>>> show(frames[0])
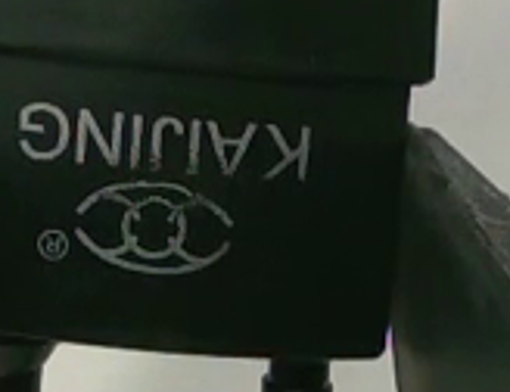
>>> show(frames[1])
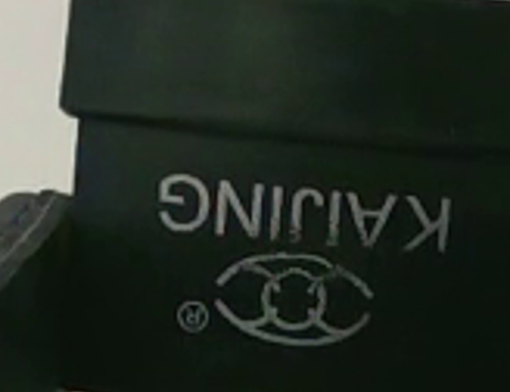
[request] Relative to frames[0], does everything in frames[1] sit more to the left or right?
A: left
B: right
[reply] B
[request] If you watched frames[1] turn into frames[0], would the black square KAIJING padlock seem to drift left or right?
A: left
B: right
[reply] A
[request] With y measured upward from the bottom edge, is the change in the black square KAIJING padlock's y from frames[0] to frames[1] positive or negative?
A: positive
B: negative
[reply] B
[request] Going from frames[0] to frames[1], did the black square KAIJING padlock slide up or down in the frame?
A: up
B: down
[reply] B
